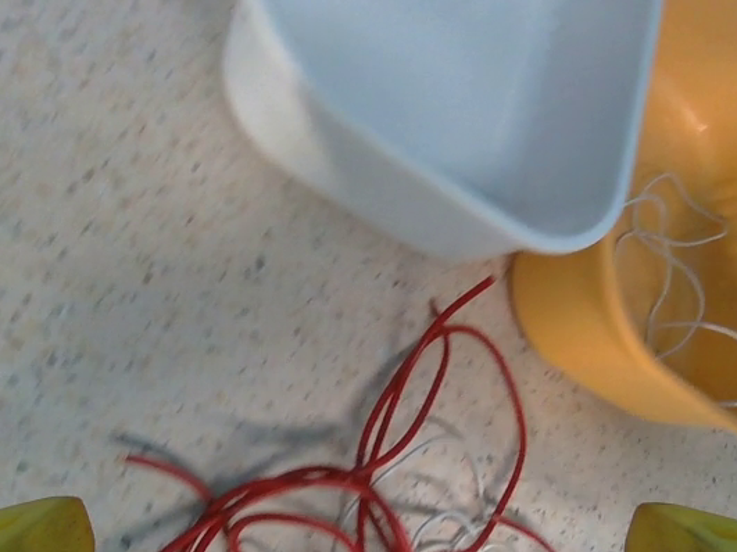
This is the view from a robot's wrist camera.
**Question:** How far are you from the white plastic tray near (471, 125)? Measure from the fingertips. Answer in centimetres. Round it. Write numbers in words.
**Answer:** twenty-two centimetres

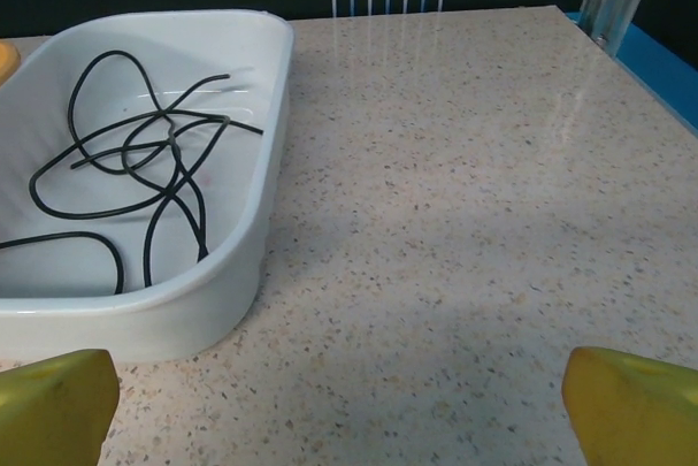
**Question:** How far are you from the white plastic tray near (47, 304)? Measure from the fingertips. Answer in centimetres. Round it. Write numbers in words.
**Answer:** eleven centimetres

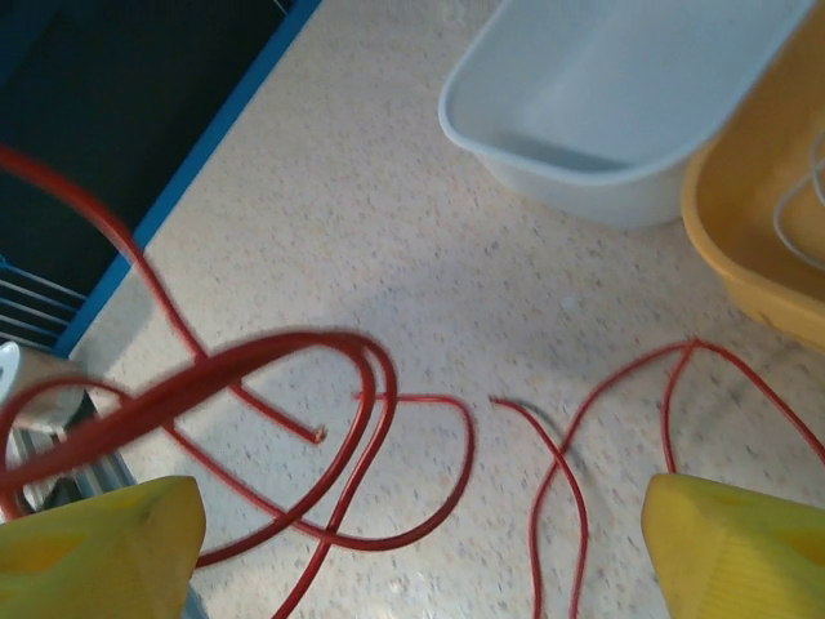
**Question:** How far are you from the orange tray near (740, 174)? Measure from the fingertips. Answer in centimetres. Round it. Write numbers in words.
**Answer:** twenty-two centimetres

